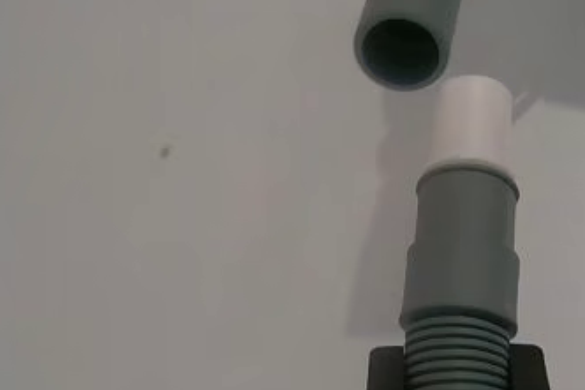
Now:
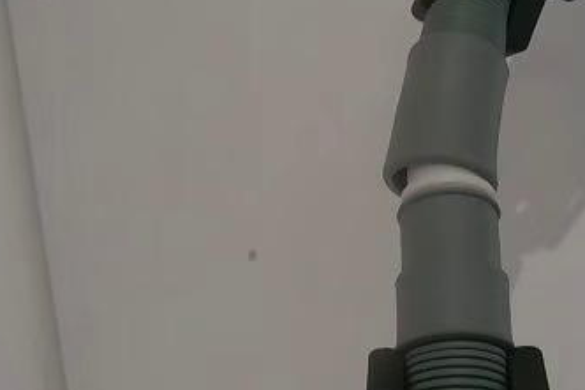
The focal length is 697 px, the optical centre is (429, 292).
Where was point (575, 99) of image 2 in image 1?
[516, 22]
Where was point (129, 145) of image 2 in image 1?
[63, 10]
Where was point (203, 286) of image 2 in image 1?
[117, 160]
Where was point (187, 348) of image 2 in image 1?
[90, 219]
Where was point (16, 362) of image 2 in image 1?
out of view
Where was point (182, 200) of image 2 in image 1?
[110, 72]
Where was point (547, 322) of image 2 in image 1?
hidden
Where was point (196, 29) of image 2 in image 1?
out of view
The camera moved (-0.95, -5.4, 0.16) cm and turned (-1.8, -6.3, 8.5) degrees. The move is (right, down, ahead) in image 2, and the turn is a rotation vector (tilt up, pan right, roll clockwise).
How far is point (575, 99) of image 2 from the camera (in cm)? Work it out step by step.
Match in image 1: (516, 22)
Lens distortion: small
Corrected for the turn = (516, 22) rotated by (1.8, 6.3, -8.5) degrees = (552, -24)
Shift in y = -24 - 99 = -123 px
Pixels from centre = -24 - 292 = -316 px
Depth = (focal length × move down - pixels from centre × move ahead) / shift = (697 × (-5.4) - (-316) × 0.16) / (-123) = (-3763.8 - (-50.56)) / (-123) = -3713.24 / (-123) = 30.2 cm
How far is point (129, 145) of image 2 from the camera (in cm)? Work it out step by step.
Match in image 1: (63, 10)
Lens distortion: small
Corrected for the turn = (63, 10) rotated by (1.8, 6.3, -8.5) degrees = (115, 50)
Shift in y = 50 - 145 = -95 px
Pixels from centre = 50 - 292 = -242 px
Depth = (focal length × move down - pixels from centre × move ahead) / shift = (697 × (-5.4) - (-242) × 0.16) / (-95) = (-3763.8 - (-38.72)) / (-95) = -3725.08 / (-95) = 39.2 cm
